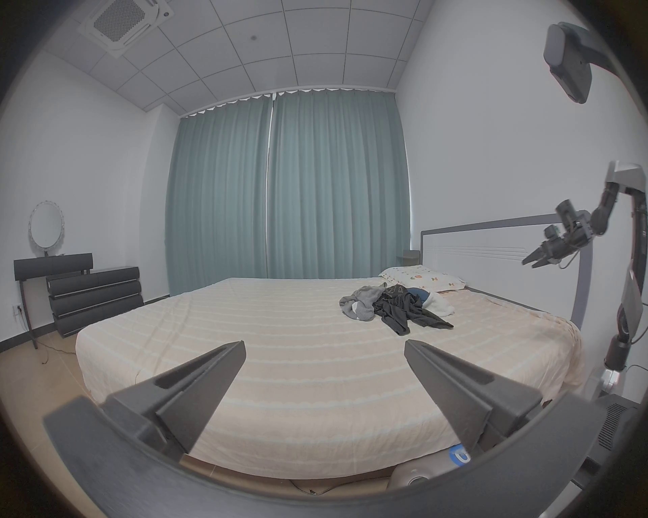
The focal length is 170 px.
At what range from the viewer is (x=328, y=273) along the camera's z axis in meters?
1.99

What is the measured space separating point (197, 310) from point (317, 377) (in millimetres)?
719

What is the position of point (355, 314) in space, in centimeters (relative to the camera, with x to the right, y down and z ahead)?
(14.2, 24.2, 73.0)

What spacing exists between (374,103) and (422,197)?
150.0 centimetres

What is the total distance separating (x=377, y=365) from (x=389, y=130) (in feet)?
8.15

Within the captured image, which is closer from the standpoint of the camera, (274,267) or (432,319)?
(432,319)

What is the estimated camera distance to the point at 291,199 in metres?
1.94

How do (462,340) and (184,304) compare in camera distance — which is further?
(184,304)

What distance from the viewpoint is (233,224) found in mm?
1972

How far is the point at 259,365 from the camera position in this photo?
40.7 centimetres

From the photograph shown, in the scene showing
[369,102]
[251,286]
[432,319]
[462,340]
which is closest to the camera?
[462,340]

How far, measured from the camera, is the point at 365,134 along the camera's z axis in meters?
1.85

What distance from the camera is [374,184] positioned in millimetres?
1909

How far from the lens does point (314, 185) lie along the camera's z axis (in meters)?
1.92

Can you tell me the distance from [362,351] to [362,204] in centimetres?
173.5

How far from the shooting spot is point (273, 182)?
1.93 meters

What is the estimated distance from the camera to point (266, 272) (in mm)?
2007

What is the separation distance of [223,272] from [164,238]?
1.15 m

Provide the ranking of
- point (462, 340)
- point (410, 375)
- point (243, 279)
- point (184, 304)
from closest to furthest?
1. point (410, 375)
2. point (462, 340)
3. point (184, 304)
4. point (243, 279)

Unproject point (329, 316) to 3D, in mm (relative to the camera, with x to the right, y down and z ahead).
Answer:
(29, 256, 748)

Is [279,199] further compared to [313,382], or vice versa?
[279,199]

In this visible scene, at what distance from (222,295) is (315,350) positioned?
0.82m

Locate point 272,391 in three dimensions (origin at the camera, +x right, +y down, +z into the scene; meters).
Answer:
(-0.110, 0.293, 0.318)
